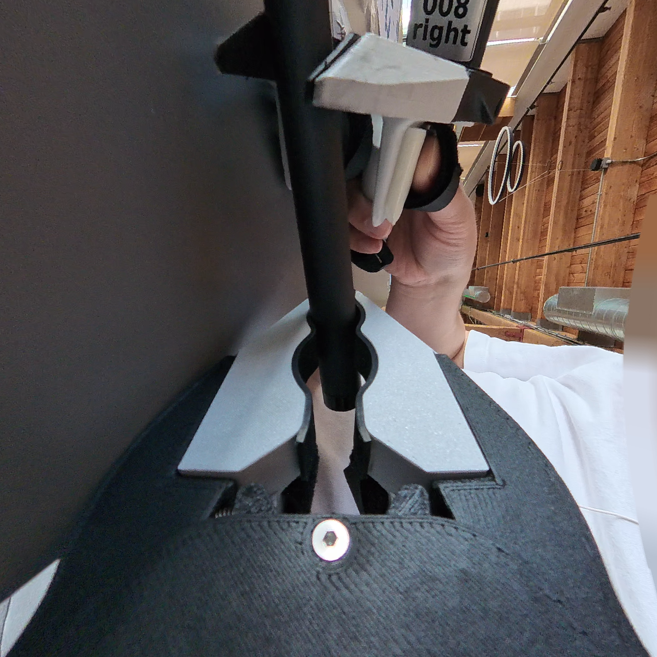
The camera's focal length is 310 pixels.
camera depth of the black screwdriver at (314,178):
9 cm
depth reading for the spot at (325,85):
7 cm
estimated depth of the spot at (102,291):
6 cm
